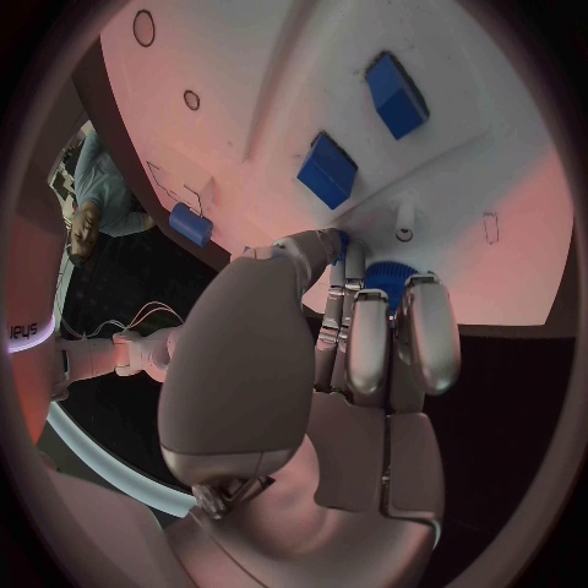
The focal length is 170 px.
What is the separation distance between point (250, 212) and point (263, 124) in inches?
3.36

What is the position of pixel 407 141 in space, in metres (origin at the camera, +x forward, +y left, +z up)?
(0.044, -0.042, 0.046)

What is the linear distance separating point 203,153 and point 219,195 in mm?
47

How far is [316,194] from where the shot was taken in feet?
0.222

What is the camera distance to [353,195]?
7.9cm

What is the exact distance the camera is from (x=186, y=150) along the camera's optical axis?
0.101 meters

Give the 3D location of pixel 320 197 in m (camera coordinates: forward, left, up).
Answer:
(0.069, -0.010, 0.034)

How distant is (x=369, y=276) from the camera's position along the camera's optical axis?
0.444ft

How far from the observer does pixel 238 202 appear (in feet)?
0.477

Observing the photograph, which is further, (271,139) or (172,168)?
(172,168)

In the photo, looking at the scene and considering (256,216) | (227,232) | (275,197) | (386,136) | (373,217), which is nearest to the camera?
(386,136)

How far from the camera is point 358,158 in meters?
0.061

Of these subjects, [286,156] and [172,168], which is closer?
[286,156]

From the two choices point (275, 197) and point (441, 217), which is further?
point (275, 197)

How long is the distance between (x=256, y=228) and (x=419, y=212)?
0.492ft

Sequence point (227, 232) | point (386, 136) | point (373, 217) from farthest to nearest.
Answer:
point (227, 232)
point (373, 217)
point (386, 136)

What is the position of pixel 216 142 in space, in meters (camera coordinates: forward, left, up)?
(0.082, 0.052, 0.078)

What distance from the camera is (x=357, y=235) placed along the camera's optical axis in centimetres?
11.8

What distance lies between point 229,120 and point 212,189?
0.287 feet

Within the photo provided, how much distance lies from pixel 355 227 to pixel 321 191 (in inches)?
2.17

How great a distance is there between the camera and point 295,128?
0.062 metres

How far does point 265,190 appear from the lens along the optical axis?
11.6 cm
